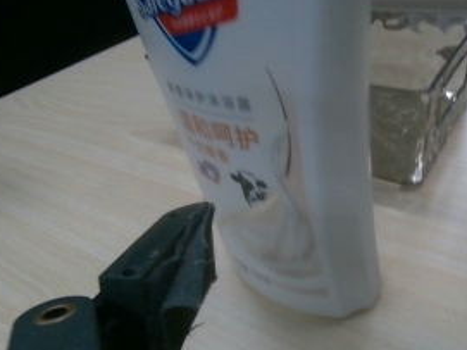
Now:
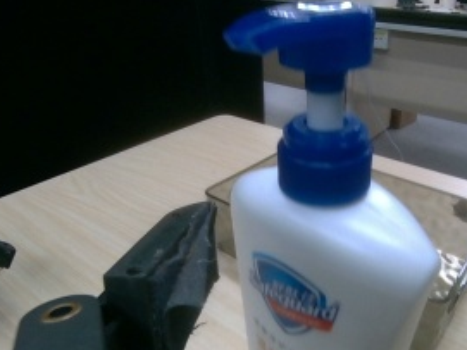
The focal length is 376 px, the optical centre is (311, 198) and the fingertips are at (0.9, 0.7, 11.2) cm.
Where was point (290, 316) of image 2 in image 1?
[188, 23]
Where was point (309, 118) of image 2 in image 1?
out of view
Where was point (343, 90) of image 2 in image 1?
out of view
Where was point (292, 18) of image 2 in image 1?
out of view
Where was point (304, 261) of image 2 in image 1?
out of view
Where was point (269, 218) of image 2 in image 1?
out of view
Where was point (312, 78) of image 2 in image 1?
out of view
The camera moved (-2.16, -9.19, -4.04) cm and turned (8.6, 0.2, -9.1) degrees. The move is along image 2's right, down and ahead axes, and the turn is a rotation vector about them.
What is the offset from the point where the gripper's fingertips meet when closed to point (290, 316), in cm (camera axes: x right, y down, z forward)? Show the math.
Same point in image 1: (188, 23)
Lens distortion: small
Without the rotation = (188, 23) rotated by (-8.6, -0.2, 9.1) degrees = (217, 71)
Disparity in y = 71 − 316 = -245 px
Pixels from centre = 71 − 198 = -127 px
Depth = (focal length × move down − pixels from centre × move ahead) ÷ disparity = (376 × (-9.19) − (-127) × (-4.04)) ÷ (-245) = (-3455.44 − 513.08) ÷ (-245) = -3968.52 ÷ (-245) = 16.2 cm
Right of the camera = (x − centre x) × depth ÷ focal length = (290 − 311) × 16.2 ÷ 376 = -0.9 cm
Down from the camera = (y − centre y) × depth ÷ focal length = (316 − 198) × 16.2 ÷ 376 = 5.1 cm
From the fingertips = (right, down, depth) − fingertips = (-0.9, 5.1, 16.2) − (0.9, 0.7, 11.2) = (-1.8, 4.4, 5.0) cm
If I closed now, would that point be between the fingertips? no
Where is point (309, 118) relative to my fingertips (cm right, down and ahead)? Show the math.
Same point in image 1: out of view, so can't triangulate
Depth ≈ 13.0 cm
Right of the camera = (x − centre x) × depth ÷ focal length = (309 − 311) × 13.0 ÷ 376 = -0.1 cm
Down from the camera = (y − centre y) × depth ÷ focal length = (118 − 198) × 13.0 ÷ 376 = -2.8 cm
From the fingertips = (right, down, depth) − fingertips = (-0.1, -2.8, 13.0) − (0.9, 0.7, 11.2) = (-1.0, -3.5, 1.8) cm
If I closed now, would that point be between the fingertips? no
